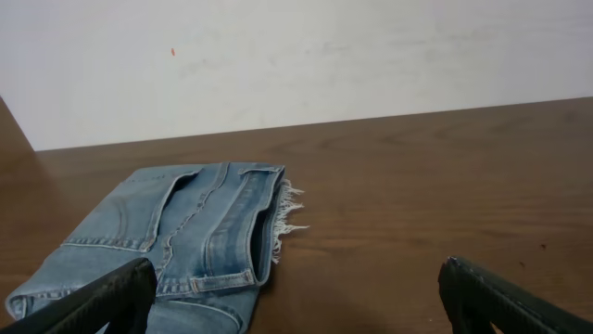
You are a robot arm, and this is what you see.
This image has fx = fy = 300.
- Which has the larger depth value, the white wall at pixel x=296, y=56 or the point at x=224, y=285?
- The white wall at pixel x=296, y=56 is further.
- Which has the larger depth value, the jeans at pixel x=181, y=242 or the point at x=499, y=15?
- The point at x=499, y=15 is further.
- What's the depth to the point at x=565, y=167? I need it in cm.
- About 41.3 cm from the camera.
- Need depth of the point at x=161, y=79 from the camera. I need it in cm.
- The depth is 57.6 cm.
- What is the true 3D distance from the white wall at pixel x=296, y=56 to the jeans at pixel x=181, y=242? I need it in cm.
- I get 41.3 cm.
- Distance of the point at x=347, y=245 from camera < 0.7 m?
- Yes
